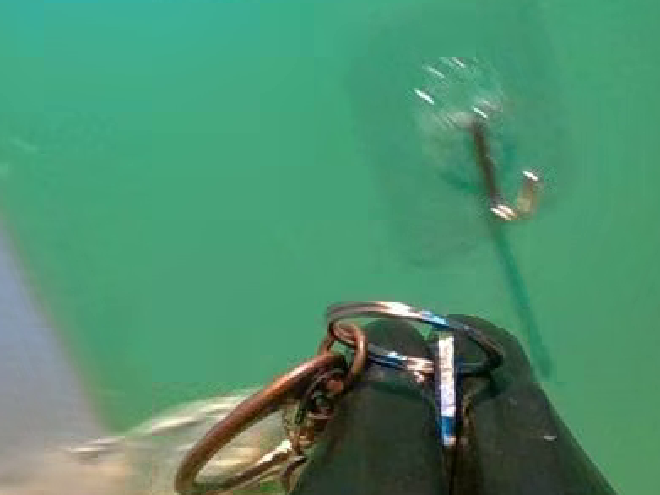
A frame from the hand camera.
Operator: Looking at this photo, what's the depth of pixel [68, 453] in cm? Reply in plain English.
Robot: About 15.0 cm from the camera.
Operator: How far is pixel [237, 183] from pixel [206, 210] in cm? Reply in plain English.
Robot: 0.9 cm
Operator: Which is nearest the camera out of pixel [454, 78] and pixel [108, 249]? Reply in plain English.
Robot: Should be pixel [108, 249].
